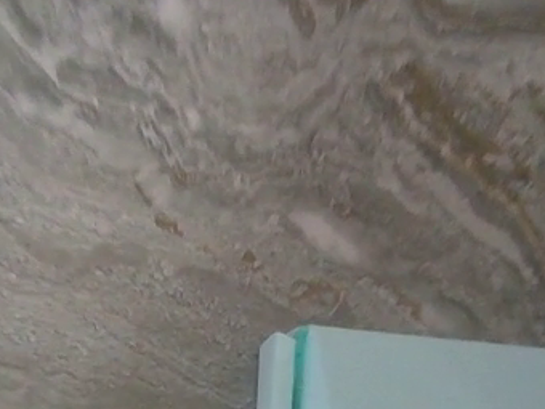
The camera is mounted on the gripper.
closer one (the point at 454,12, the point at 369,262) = The point at 369,262
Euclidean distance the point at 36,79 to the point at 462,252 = 19cm
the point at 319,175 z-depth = 26cm
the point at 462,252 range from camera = 27cm
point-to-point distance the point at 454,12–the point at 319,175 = 12cm
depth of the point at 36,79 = 24cm
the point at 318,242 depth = 25cm
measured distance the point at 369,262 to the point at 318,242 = 2cm
